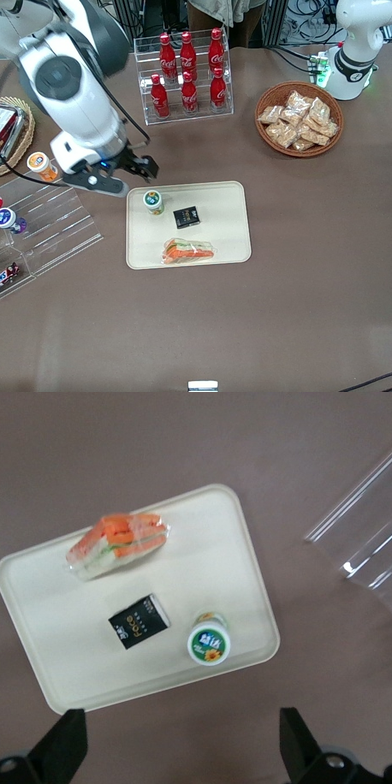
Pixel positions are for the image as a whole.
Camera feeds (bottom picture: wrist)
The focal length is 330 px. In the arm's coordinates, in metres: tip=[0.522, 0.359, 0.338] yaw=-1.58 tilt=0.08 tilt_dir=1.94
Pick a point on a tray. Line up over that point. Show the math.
Tray: at (39, 631)
Spot straight below the gripper: (217, 597)
Gap right in the image ≈ -0.279 m
Gap up in the image ≈ -0.051 m
Image right, in the arm's axes = (cos(yaw), sin(yaw)) = (cos(-1.58), sin(-1.58)) = (-0.009, -1.000)
Image up, in the arm's axes = (-sin(yaw), cos(yaw)) = (1.000, -0.009)
Move = gap right × image right + gap up × image up = -0.279 × (-0.009, -1.000) + (-0.051) × (1.000, -0.009) = (-0.048, 0.279) m
New position = tip + move = (0.522, 0.359) + (-0.048, 0.279) = (0.474, 0.638) m
Distance to move = √((-0.048)² + 0.279²) = 0.283 m
Lined up before moving (within 0.02 m)? 0.283 ≥ 0.02, so no
